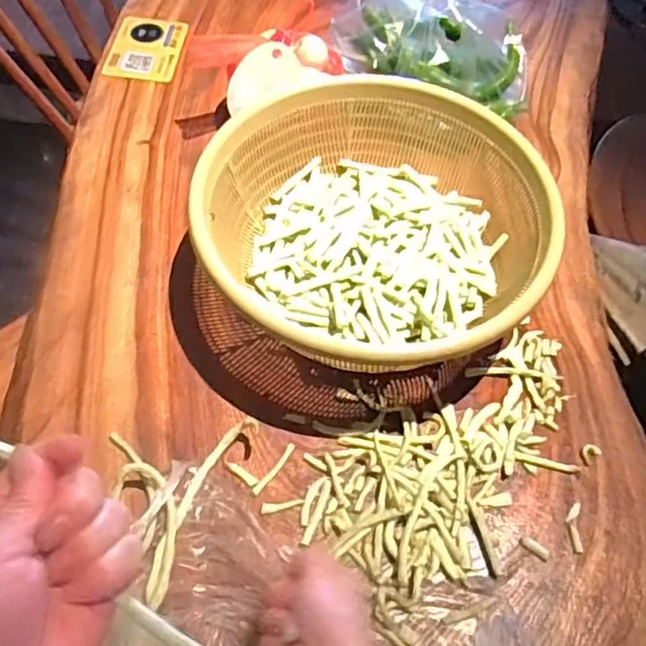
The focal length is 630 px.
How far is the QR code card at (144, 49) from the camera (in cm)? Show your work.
Edge pixels: (111, 44), (180, 54)
Physical size ≈ 9.3 cm
Size in the image = √((180 − 111)² + (54 − 44)²) = 70 px
Distance = focal length × physical size / size in the image = 630 × 9.3 / 70 = 83.7 cm
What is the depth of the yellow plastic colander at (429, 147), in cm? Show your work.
Edge pixels: (188, 224), (564, 224)
Physical size ≈ 36.2 cm
Size in the image = 564 − 188 = 376 px
Distance = focal length × physical size / size in the image = 630 × 36.2 / 376 = 60.7 cm
